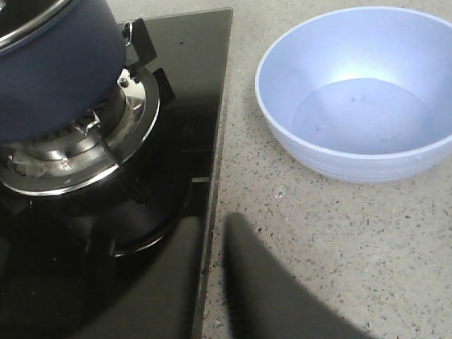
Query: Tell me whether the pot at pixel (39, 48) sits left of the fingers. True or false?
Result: true
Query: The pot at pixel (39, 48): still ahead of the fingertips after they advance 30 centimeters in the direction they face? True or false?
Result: false
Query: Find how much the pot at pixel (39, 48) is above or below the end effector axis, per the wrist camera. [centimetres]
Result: 3.4 up
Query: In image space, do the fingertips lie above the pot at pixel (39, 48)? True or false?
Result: false
